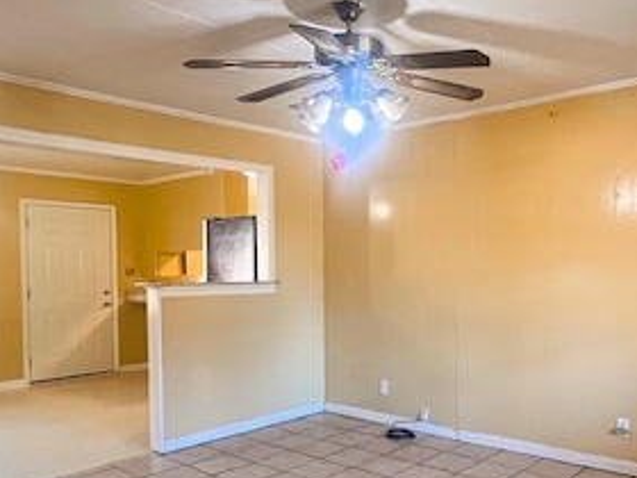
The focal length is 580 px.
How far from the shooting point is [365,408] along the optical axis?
513cm

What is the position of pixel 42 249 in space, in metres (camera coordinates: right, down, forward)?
(-3.12, 0.18, 7.65)

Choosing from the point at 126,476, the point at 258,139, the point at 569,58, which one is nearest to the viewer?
the point at 569,58

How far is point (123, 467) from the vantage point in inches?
167

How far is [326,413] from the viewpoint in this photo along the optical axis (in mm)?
5409

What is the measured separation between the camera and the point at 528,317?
3931 mm

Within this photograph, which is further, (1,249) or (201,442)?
(1,249)

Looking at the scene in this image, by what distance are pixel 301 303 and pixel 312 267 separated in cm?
36

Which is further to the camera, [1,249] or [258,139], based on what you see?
[1,249]

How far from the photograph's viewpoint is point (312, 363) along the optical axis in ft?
17.9

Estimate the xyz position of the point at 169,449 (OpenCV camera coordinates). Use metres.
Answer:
(-1.06, 1.60, 4.53)

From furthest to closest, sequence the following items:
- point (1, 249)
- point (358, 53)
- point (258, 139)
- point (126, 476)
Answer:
point (1, 249) → point (258, 139) → point (126, 476) → point (358, 53)

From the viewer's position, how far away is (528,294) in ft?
12.9

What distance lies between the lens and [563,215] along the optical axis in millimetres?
3767

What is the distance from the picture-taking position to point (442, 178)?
4.54m

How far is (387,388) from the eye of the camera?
16.2 feet

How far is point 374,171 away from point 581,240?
1.98 metres

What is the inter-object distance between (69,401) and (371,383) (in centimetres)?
336

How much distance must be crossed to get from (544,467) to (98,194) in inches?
257

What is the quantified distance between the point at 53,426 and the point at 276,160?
3035mm

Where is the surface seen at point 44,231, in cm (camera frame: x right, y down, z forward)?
(-310, -3, 768)

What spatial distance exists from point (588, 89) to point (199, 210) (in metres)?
5.02

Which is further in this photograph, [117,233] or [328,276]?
[117,233]
